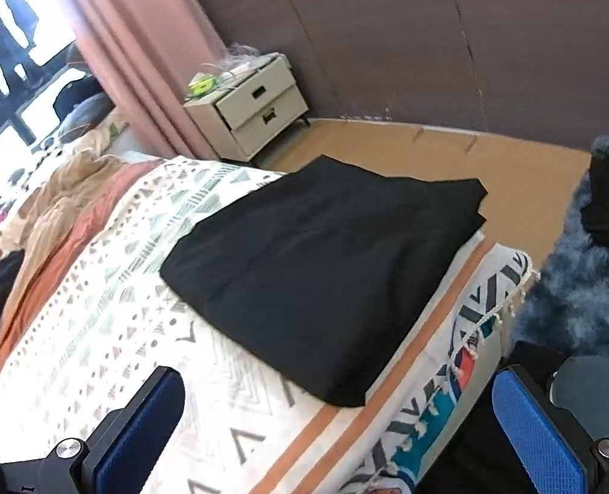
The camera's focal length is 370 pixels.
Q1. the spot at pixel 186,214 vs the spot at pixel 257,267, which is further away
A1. spot at pixel 186,214

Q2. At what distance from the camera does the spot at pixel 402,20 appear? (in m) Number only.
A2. 1.041

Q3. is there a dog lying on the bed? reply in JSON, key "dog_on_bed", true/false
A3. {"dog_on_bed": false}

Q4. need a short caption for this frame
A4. Folded cloth on a patterned bedspread

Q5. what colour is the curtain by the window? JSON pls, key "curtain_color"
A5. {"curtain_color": "pink"}

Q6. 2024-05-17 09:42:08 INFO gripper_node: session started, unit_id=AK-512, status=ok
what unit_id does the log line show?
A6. AK-512

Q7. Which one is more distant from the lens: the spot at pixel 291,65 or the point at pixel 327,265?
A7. spot at pixel 291,65

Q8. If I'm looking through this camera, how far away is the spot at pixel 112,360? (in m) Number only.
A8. 0.554

